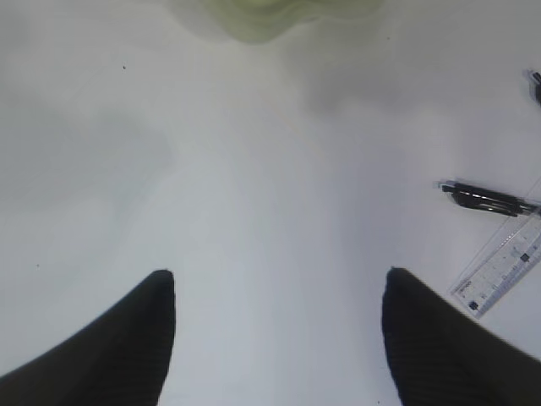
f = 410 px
Prompt: Moving forward 7 centimeters, would the gripper's fingertips go farther than the ruler seen at (517, 255)? Reply YES or NO.
Response: NO

Prompt: Is the pen seen at (474, 198) outside the sphere of radius 40 centimeters centered on the gripper fingertips? Reply YES or NO.
Response: NO

Prompt: left or right: which way must the ruler seen at (517, 255) be moved to line up with the gripper?
Response: left

